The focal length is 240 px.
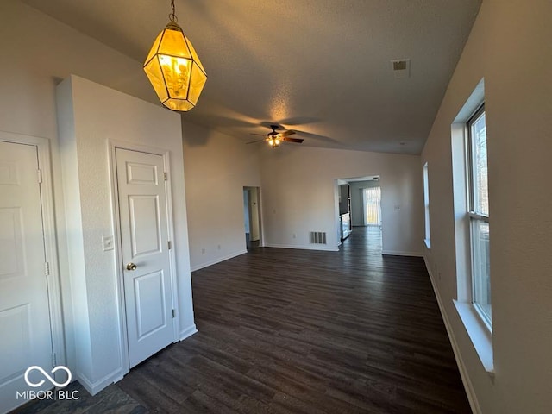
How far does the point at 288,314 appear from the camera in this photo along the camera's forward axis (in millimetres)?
3133

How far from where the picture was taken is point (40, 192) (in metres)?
2.01

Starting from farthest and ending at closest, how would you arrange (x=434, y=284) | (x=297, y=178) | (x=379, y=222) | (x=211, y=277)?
1. (x=379, y=222)
2. (x=297, y=178)
3. (x=211, y=277)
4. (x=434, y=284)

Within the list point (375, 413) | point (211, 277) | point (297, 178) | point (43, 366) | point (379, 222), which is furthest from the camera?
point (379, 222)

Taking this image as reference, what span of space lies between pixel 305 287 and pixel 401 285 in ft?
5.24

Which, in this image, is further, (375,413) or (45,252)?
(45,252)

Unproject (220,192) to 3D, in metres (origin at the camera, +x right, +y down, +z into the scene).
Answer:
(-1.47, -0.38, 6.24)

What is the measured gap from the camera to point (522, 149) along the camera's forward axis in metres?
0.89

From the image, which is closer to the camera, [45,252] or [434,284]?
[45,252]

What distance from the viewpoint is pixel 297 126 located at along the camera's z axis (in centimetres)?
417

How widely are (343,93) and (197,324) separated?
3187 millimetres

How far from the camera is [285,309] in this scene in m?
3.29

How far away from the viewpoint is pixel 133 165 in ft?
7.57

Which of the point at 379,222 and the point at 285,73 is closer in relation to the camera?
the point at 285,73

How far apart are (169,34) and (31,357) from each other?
2684 millimetres

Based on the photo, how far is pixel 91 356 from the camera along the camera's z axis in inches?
77.7

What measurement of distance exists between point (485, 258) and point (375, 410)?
1348 millimetres

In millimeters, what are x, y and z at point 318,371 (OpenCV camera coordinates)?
(376, 1449, 2082)

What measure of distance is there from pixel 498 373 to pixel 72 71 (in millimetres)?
4053

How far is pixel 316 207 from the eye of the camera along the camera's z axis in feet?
23.4

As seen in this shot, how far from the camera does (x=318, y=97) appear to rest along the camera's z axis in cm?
262

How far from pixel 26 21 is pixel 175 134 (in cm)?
146

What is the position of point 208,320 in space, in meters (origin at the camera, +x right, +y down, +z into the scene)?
(-0.88, 1.48, 3.08)
